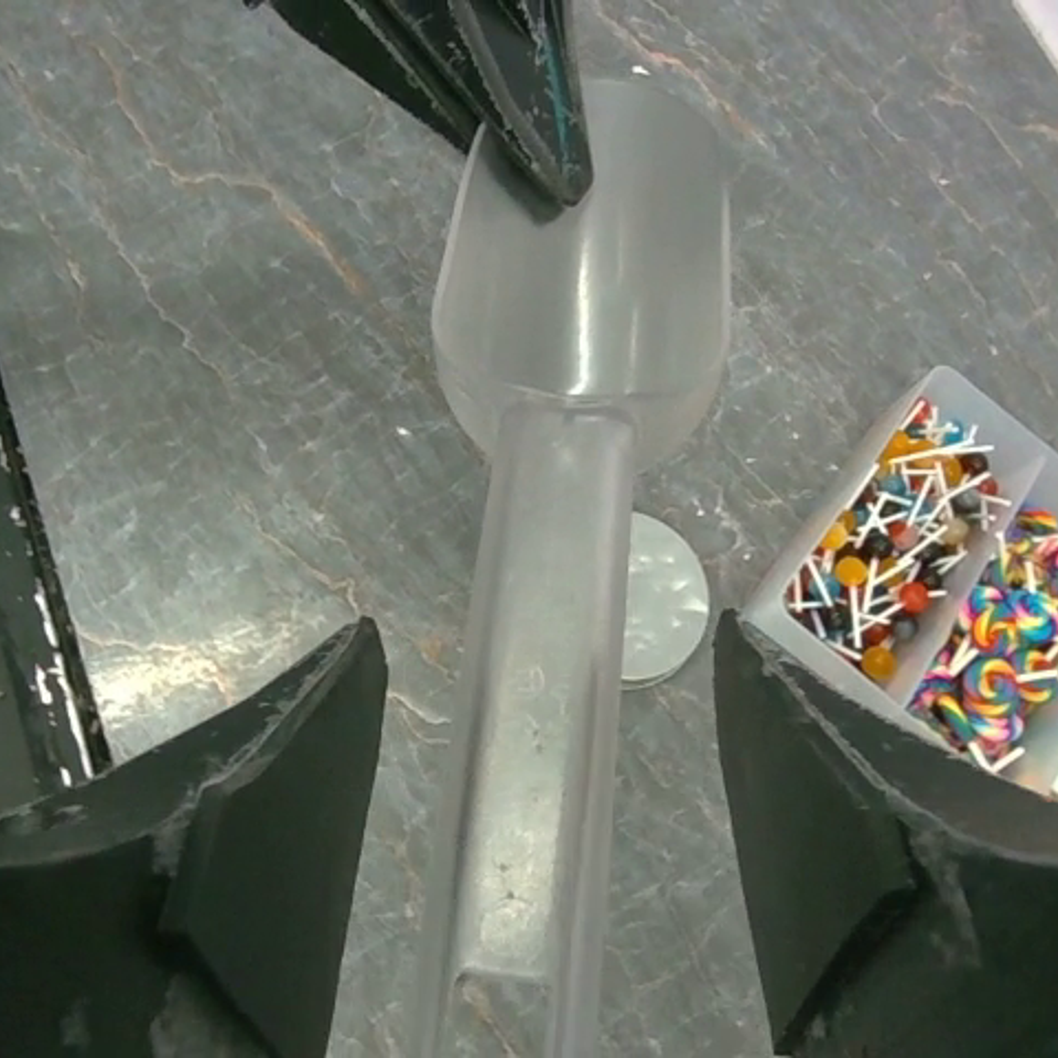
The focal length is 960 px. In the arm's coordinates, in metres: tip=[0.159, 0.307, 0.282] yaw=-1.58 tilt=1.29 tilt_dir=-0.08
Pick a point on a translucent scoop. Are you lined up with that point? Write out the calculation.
Translucent scoop: at (585, 292)
Going straight down, the gripper lands at: (538, 649)
Error right in the image: about 0.012 m
Error up in the image: about 0.082 m
Image right, in the arm's axes = (cos(yaw), sin(yaw)) = (cos(-1.58), sin(-1.58)) = (-0.009, -1.000)
Image up, in the arm's axes = (-sin(yaw), cos(yaw)) = (1.000, -0.009)
Move = error right * image right + error up * image up = 0.012 * (-0.009, -1.000) + 0.082 * (1.000, -0.009) = (0.082, -0.013) m
Target = tip + move = (0.159, 0.307) + (0.082, -0.013) = (0.241, 0.294) m
Distance to move = sqrt(0.082^2 + (-0.013)^2) = 0.083 m
Lined up (within 0.02 m)? 0.083 >= 0.02, so no
